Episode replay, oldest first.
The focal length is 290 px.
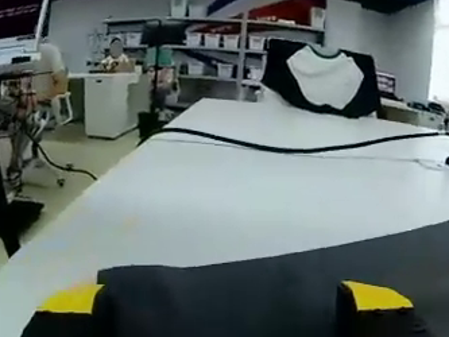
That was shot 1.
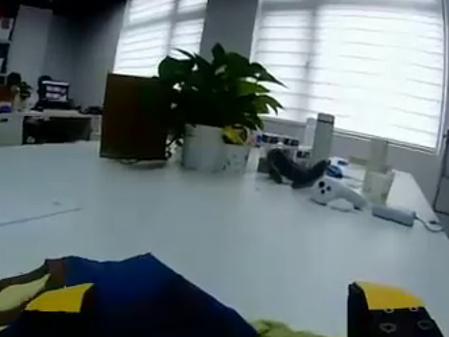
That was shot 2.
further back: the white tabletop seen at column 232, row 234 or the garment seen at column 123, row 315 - the white tabletop
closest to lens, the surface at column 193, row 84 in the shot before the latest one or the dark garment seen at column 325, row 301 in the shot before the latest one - the dark garment seen at column 325, row 301 in the shot before the latest one
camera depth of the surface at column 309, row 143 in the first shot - 454 mm
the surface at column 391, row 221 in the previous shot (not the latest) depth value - 211 mm
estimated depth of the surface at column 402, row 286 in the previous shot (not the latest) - 133 mm
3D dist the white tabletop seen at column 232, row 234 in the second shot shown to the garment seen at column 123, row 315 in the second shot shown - 232 mm
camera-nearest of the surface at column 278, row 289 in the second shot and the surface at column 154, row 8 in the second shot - the surface at column 278, row 289 in the second shot
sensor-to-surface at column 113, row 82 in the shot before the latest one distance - 2897 mm
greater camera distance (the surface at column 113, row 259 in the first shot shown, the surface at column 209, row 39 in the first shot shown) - the surface at column 209, row 39 in the first shot shown
